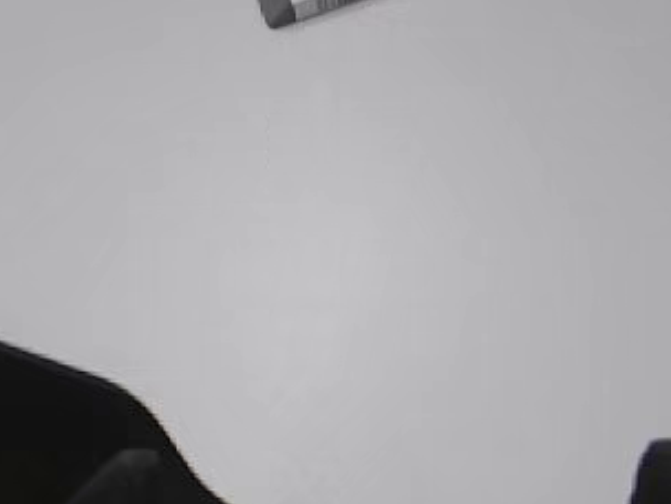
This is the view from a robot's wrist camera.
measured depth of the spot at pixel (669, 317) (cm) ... 32.9
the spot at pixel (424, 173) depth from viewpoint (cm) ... 35.8
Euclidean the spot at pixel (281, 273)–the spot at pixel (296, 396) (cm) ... 4.2
